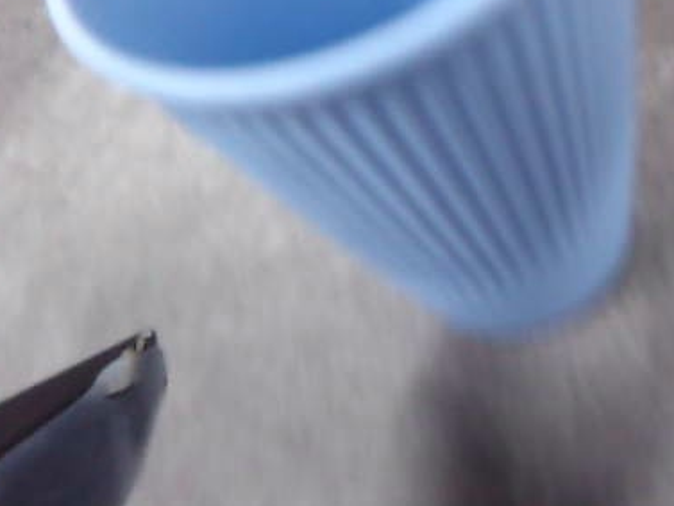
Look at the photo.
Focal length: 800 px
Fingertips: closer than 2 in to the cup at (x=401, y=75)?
no
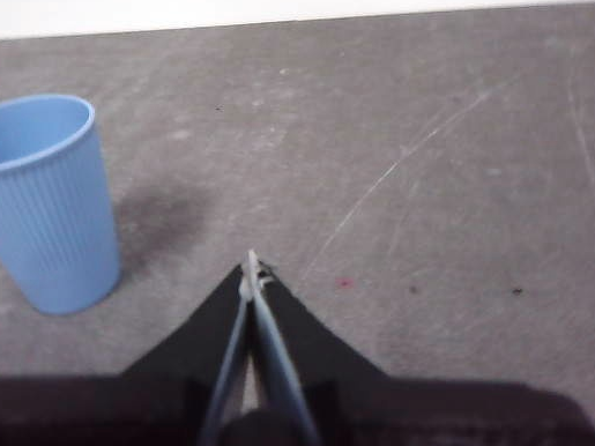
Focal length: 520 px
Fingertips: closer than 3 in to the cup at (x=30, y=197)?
no
